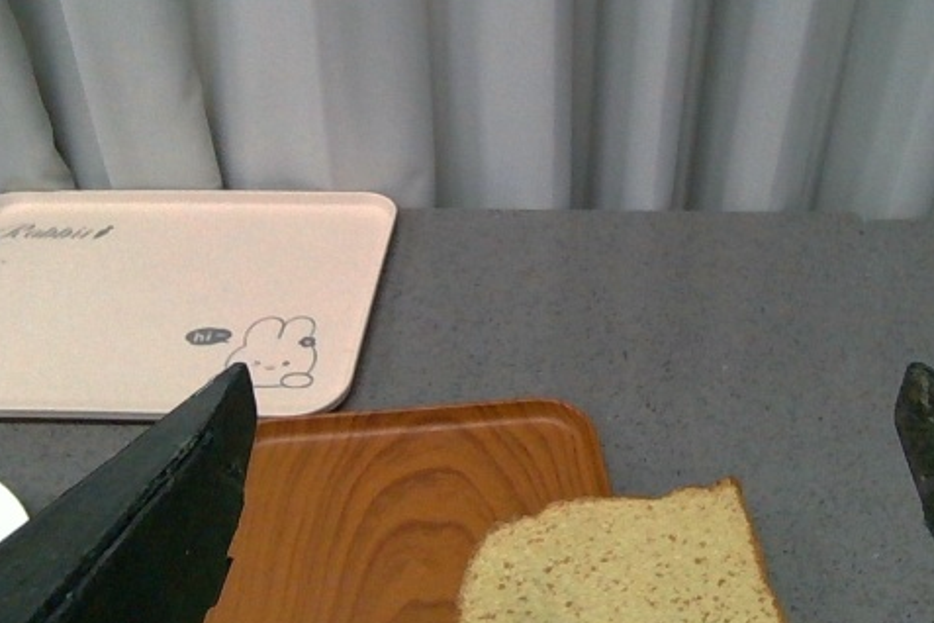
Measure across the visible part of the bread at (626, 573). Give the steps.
Real size ~ 13.7 cm
Opposite edges: (466, 573), (766, 573)
Size in pixels = 766 - 466 = 300 px
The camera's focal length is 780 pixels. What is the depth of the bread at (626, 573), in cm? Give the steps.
Distance = focal length * real size / size in pixels = 780 * 13.7 / 300 = 35.6 cm
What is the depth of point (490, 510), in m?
0.423
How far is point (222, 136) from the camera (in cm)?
68.6
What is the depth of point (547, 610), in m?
0.346
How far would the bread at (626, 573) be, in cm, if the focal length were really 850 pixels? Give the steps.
Distance = focal length * real size / size in pixels = 850 * 13.7 / 300 = 38.8 cm
